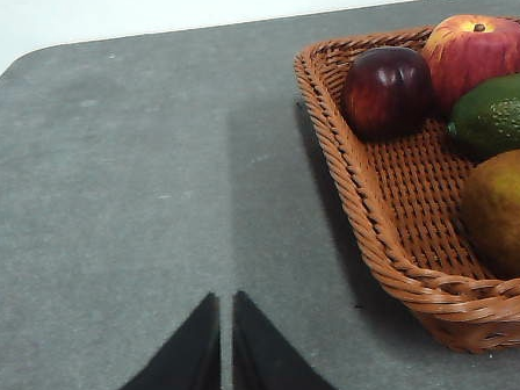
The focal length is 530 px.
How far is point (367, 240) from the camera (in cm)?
22.2
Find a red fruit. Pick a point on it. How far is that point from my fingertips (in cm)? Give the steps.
Where the fingertips would meet: pixel (231, 308), depth: about 12.3 cm
Red fruit: pixel (387, 94), depth: about 35.5 cm
Forward = object depth - fingertip depth = 35.5 - 12.3 = 23.2 cm
Right of the fingertips: about 10.7 cm
Down from the fingertips: about -8.8 cm
Distance = sqrt(forward^2 + right^2 + down^2) = sqrt(23.2^2 + 10.7^2 + (-8.8)^2) = 27.0 cm
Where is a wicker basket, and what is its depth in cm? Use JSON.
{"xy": [397, 186], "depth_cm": 33.7}
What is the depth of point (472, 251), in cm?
28.1
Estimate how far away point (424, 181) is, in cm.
33.9
